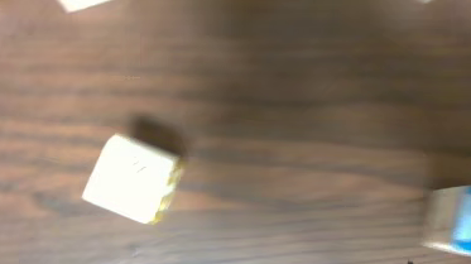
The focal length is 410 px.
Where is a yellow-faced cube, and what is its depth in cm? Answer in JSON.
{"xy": [133, 181], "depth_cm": 17.6}
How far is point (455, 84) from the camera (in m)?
0.223
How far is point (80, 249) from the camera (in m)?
0.201
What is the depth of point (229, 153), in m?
0.211
